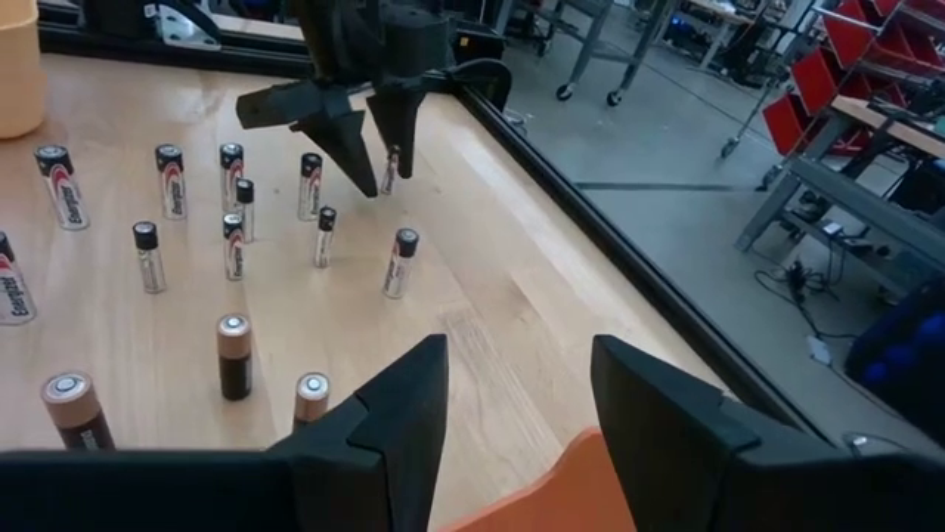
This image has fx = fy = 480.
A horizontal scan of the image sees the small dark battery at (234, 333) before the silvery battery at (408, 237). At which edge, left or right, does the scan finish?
Right

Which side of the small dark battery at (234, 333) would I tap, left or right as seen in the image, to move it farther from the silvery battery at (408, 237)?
Right

